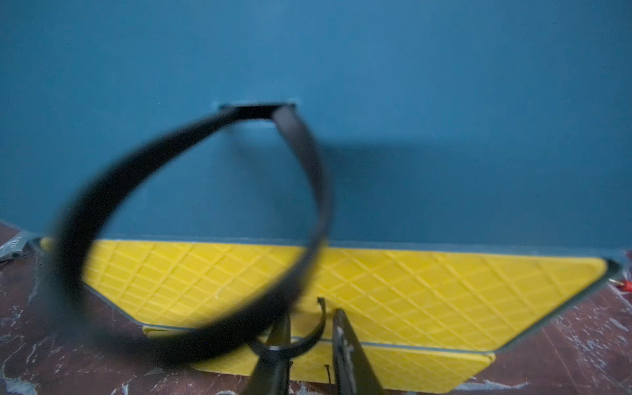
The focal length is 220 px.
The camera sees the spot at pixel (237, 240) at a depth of 7 centimeters.
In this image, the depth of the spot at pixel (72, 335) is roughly 20 centimeters.
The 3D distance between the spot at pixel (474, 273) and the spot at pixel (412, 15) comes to 7 centimeters.
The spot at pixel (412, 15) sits 4 centimeters from the camera.
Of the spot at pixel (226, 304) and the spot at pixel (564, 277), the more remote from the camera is the spot at pixel (226, 304).
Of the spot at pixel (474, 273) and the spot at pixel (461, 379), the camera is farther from the spot at pixel (461, 379).
